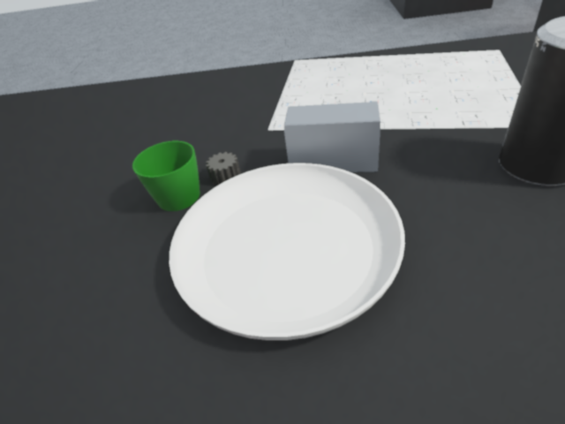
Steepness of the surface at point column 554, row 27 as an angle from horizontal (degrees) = 0
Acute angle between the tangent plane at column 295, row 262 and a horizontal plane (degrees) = 0
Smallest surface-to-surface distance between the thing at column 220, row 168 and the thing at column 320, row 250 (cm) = 2.0
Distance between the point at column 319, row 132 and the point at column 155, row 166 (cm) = 16.4
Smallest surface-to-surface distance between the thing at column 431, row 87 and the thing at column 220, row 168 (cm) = 8.0
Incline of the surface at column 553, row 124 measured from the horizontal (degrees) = 90
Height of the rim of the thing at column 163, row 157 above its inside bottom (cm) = 4.1
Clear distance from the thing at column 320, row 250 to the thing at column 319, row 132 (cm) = 1.2
